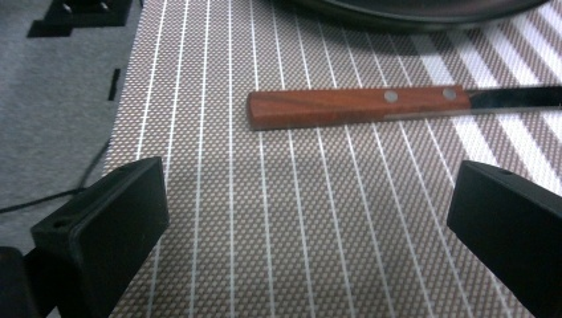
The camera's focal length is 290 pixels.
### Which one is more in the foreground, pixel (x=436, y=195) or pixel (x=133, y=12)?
pixel (x=436, y=195)

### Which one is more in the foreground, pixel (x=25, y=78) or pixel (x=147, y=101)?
pixel (x=147, y=101)

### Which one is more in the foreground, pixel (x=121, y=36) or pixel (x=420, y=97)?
pixel (x=420, y=97)

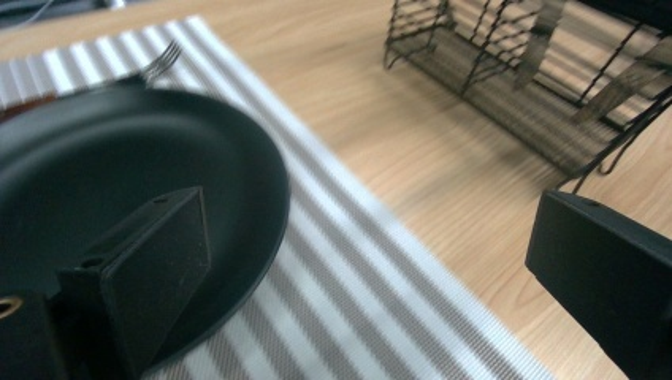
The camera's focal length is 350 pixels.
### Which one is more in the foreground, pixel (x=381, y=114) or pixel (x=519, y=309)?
pixel (x=519, y=309)

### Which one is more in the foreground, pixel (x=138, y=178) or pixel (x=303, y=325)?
pixel (x=303, y=325)

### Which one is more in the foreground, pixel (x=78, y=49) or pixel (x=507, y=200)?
pixel (x=507, y=200)

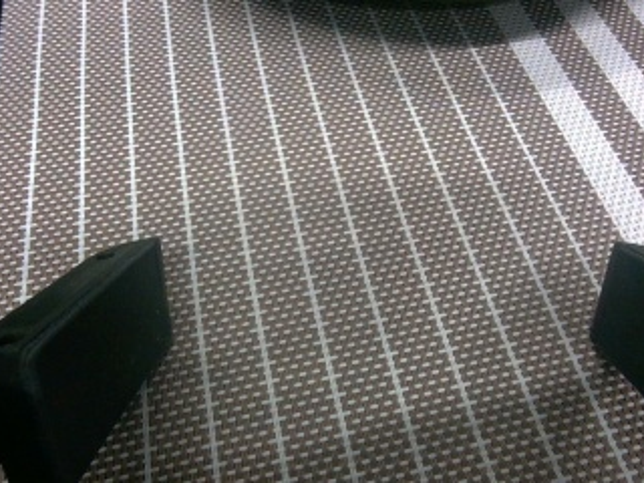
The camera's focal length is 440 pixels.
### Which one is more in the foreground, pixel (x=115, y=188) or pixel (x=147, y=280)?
pixel (x=147, y=280)

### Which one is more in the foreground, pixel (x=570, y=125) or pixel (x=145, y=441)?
pixel (x=145, y=441)

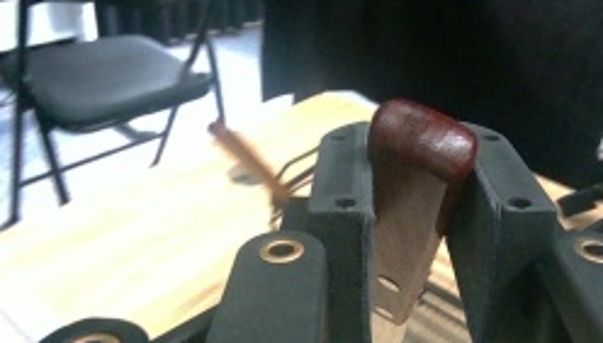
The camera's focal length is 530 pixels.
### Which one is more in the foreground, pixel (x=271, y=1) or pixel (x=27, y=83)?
pixel (x=27, y=83)

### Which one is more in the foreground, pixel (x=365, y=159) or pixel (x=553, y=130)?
pixel (x=365, y=159)

